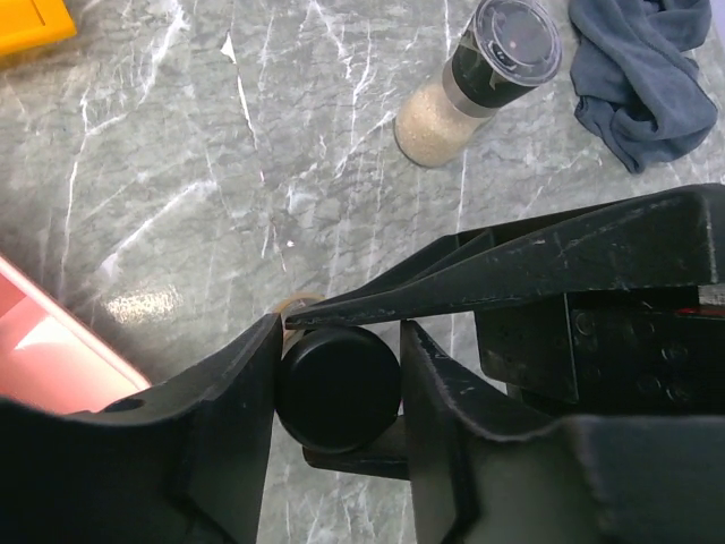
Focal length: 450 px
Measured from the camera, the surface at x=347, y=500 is 315 mm away.
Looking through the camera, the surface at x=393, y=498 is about 325 mm away.
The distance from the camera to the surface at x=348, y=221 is 350 mm.
